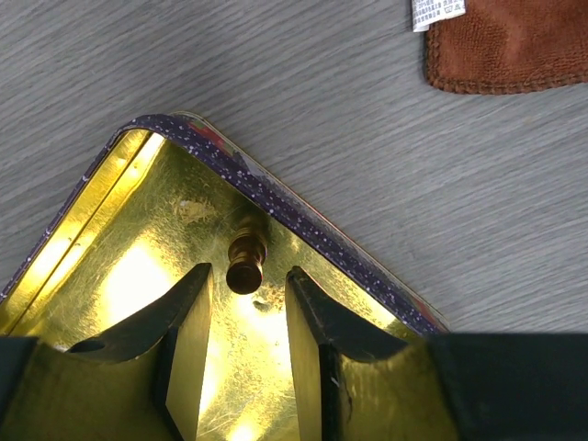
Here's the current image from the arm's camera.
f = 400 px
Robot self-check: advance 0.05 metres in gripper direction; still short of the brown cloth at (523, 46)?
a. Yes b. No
a
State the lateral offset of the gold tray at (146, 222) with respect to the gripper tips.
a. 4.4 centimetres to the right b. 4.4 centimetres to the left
b
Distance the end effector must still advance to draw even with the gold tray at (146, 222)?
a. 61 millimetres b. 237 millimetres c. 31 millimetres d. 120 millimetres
c
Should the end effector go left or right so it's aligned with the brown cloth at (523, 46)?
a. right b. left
a
